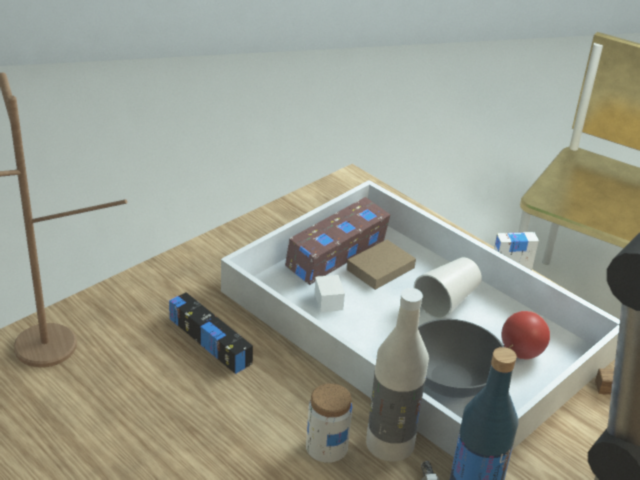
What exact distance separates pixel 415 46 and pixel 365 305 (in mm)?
3175

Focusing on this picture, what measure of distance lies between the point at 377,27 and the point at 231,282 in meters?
3.14

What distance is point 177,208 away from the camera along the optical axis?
361.5 centimetres

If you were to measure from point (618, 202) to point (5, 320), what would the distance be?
73.95 inches

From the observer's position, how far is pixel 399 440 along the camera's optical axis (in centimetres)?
152.6

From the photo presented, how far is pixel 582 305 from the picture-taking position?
5.826 ft

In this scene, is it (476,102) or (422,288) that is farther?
(476,102)

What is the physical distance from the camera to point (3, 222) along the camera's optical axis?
3.49 m

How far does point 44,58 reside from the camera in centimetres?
444.1

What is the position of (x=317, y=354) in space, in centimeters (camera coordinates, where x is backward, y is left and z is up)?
(-171.9, 0.4, -19.5)

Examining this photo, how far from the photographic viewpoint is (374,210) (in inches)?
77.59

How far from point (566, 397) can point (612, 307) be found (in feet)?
5.66

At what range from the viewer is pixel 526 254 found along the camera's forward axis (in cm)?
191.7

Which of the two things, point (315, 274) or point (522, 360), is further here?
point (315, 274)

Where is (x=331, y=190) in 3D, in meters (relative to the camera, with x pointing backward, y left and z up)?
(-2.156, -0.025, 0.106)

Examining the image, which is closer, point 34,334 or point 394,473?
point 394,473

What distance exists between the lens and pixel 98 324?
176.8 cm

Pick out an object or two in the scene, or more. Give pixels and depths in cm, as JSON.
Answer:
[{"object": "box", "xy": [336, 240], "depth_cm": 188.7}, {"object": "bottle", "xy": [488, 425], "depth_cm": 135.1}]
